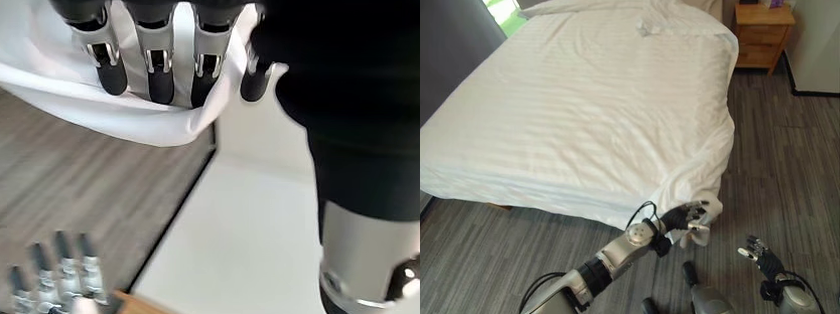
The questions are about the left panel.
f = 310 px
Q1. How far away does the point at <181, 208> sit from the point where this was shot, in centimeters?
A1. approx. 146.9 cm

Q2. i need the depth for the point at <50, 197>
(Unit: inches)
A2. approx. 34.6 in

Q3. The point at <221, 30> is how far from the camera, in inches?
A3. approx. 6.2 in

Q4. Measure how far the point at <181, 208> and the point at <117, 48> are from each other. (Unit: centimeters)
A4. approx. 133.7 cm

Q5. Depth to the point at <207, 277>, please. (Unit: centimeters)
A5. approx. 118.9 cm

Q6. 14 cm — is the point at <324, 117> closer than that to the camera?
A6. yes

